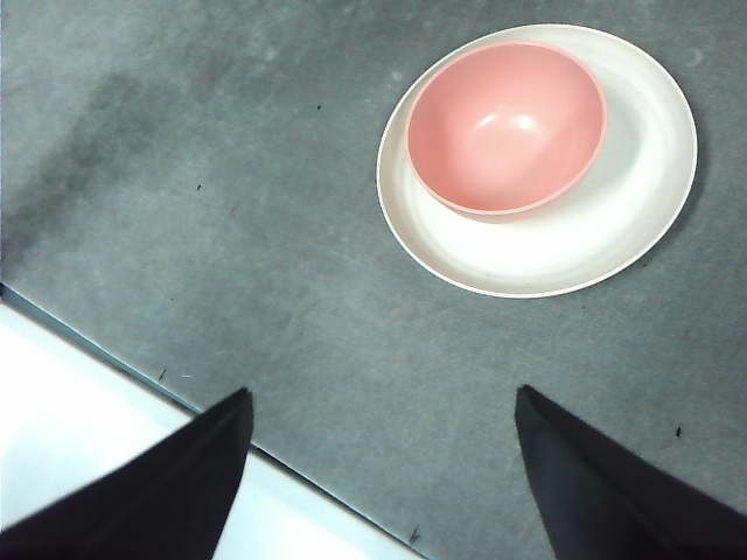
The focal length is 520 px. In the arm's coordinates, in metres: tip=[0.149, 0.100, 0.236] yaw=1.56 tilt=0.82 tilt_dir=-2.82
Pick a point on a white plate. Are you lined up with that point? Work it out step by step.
White plate: at (558, 247)
Where the gripper would land if lowered vertically: (503, 461)
Error right in the picture ≈ 0.047 m
Error up in the picture ≈ 0.133 m
Picture right, in the arm's axes = (cos(yaw), sin(yaw)) = (cos(1.56), sin(1.56)) = (0.011, 1.000)
Picture up, in the arm's axes = (-sin(yaw), cos(yaw)) = (-1.000, 0.011)
Move = error right × picture right + error up × picture up = 0.047 × (0.011, 1.000) + 0.133 × (-1.000, 0.011) = (-0.132, 0.048) m
Target = tip + move = (0.149, 0.100) + (-0.132, 0.048) = (0.017, 0.148) m
Distance to move = √((-0.132)² + 0.048²) = 0.140 m
Lined up (within 0.02 m)? 0.140 ≥ 0.02, so no
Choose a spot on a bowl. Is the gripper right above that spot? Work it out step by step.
Bowl: at (507, 123)
Where the gripper would land if lowered vertically: (503, 461)
Error right in the picture ≈ 0.022 m
Error up in the picture ≈ 0.237 m
Picture right, in the arm's axes = (cos(yaw), sin(yaw)) = (cos(1.56), sin(1.56)) = (0.011, 1.000)
Picture up, in the arm's axes = (-sin(yaw), cos(yaw)) = (-1.000, 0.011)
Move = error right × picture right + error up × picture up = 0.022 × (0.011, 1.000) + 0.237 × (-1.000, 0.011) = (-0.237, 0.025) m
Target = tip + move = (0.149, 0.100) + (-0.237, 0.025) = (-0.088, 0.125) m
Distance to move = √((-0.237)² + 0.025²) = 0.238 m
Lined up (within 0.02 m)? 0.238 ≥ 0.02, so no
